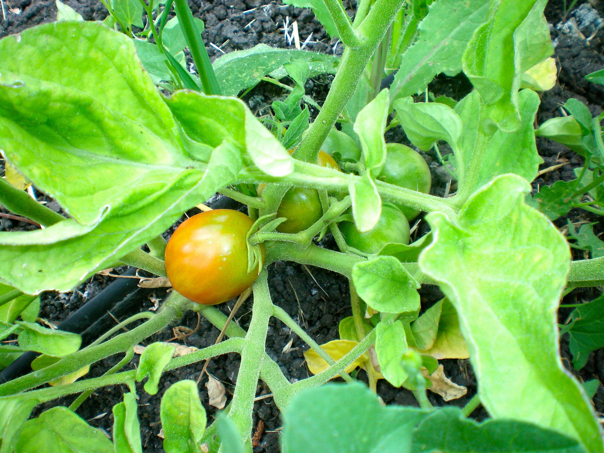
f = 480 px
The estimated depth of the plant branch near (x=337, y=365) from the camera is 10.1 inches.
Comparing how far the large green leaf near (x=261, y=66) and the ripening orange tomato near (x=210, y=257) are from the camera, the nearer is the ripening orange tomato.
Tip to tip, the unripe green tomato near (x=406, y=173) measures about 2.1 inches.
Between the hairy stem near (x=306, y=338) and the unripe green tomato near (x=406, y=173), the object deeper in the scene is the unripe green tomato.
